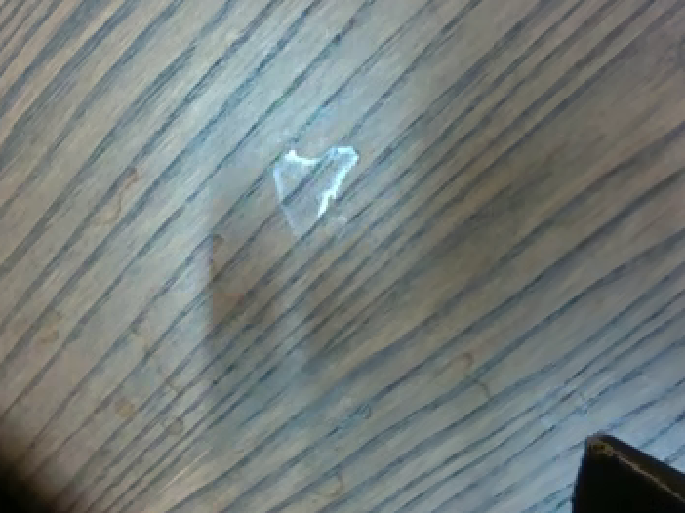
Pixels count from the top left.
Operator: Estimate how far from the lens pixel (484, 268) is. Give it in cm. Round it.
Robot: 17 cm
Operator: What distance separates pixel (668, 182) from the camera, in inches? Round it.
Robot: 7 in
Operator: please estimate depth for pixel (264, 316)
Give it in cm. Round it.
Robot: 18 cm
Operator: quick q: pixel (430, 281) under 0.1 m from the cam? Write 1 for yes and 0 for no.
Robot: 0
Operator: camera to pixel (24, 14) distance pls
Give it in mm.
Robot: 170 mm
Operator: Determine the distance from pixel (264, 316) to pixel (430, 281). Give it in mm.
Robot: 47 mm
